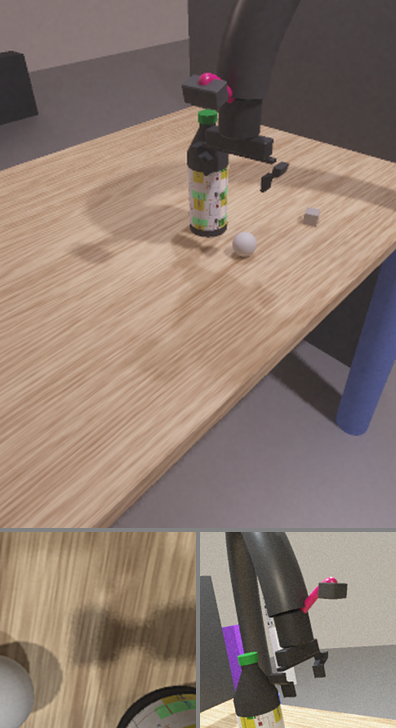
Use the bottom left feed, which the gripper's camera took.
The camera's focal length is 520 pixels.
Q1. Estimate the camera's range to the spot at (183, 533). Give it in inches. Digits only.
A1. 10.5

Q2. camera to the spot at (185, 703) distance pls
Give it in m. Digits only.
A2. 0.255

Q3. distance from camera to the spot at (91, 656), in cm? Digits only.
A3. 27.3

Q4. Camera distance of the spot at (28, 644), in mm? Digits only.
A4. 267

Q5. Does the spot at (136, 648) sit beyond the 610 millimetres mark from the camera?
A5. No

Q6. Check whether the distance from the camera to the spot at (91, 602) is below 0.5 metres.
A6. Yes

